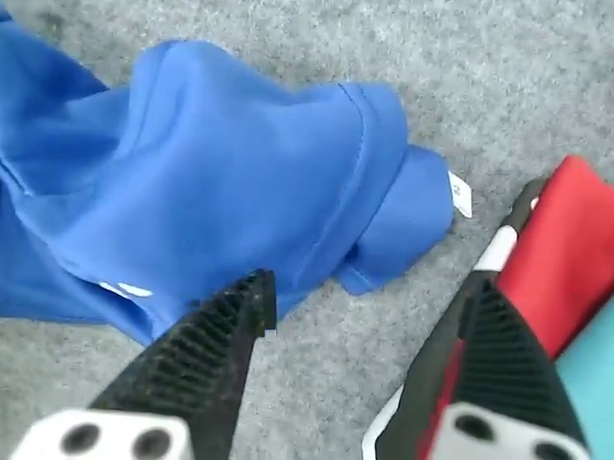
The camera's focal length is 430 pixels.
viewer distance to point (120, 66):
6.9 inches
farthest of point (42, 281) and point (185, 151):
point (42, 281)
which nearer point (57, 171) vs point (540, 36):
point (57, 171)
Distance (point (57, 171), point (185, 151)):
1.6 inches
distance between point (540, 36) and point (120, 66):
6.8 inches
